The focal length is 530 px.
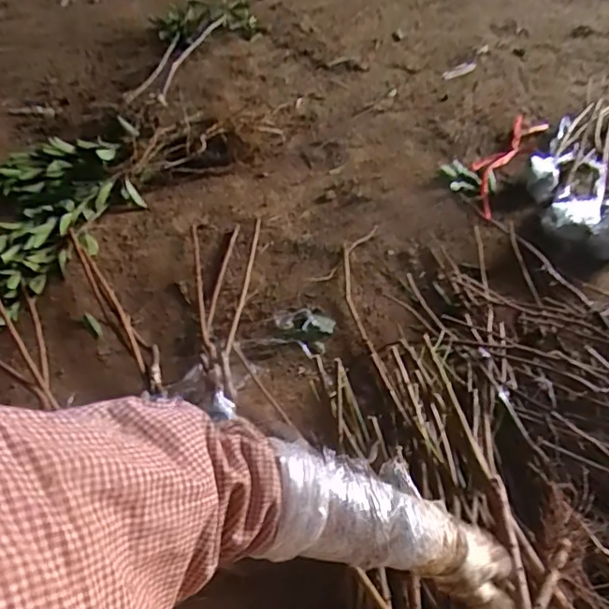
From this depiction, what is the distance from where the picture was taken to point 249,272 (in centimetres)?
123.7

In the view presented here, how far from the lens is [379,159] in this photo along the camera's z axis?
1.507m

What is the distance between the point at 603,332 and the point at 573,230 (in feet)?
0.909

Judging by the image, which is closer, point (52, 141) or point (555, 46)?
point (52, 141)

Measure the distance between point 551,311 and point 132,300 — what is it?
876 millimetres

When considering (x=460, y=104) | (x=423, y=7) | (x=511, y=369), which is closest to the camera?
(x=511, y=369)

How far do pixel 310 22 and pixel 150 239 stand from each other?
995 mm

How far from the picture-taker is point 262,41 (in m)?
1.890

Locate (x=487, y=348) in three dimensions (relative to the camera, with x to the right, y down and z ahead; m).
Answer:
(0.329, 0.084, 0.953)

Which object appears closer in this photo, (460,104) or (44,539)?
(44,539)

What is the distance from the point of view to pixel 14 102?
173.4 cm

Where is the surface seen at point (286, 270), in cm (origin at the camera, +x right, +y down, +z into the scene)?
(-4.0, -6.6, 125.1)

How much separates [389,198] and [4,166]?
0.967 metres

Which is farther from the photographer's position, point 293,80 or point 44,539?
point 293,80

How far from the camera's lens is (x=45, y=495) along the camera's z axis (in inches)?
8.00

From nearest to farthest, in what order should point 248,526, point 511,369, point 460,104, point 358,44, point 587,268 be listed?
point 248,526
point 511,369
point 587,268
point 460,104
point 358,44

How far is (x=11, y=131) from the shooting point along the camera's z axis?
1.699m

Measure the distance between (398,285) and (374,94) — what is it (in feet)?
2.455

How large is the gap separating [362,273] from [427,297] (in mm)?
155

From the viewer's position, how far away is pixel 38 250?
4.096 ft

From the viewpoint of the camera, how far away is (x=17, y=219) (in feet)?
4.242

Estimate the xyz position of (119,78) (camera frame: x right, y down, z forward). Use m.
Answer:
(-0.599, -0.710, 1.897)

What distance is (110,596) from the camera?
0.698ft
